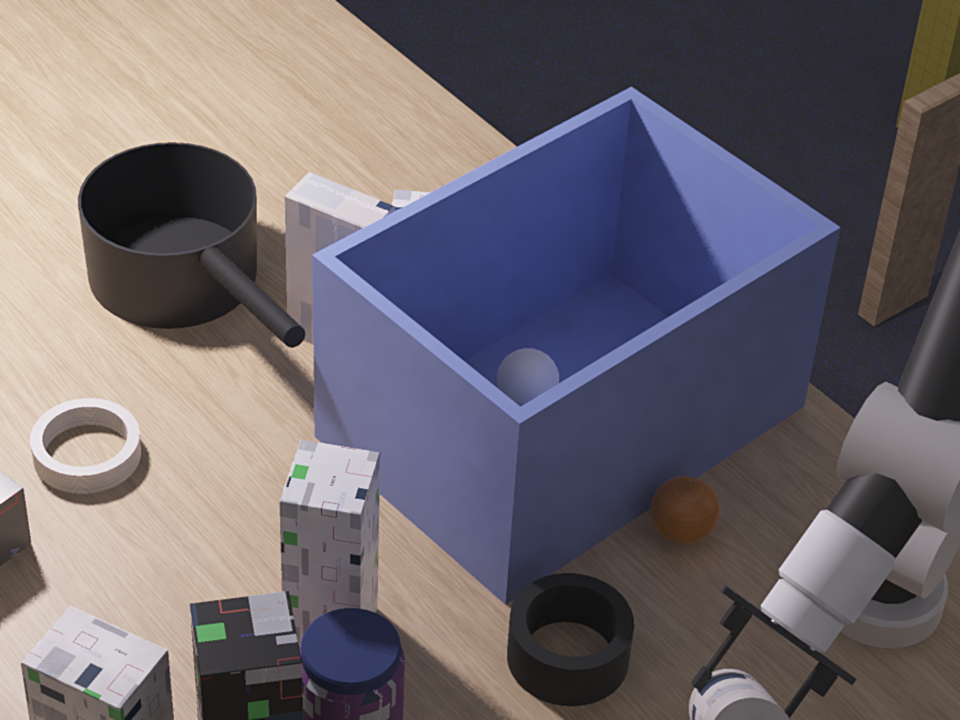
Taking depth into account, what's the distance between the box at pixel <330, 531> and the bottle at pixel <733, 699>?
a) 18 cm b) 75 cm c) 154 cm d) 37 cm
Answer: d
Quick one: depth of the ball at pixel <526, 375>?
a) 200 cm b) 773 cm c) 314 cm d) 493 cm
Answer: a
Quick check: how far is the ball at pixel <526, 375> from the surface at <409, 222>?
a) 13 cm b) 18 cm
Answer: b
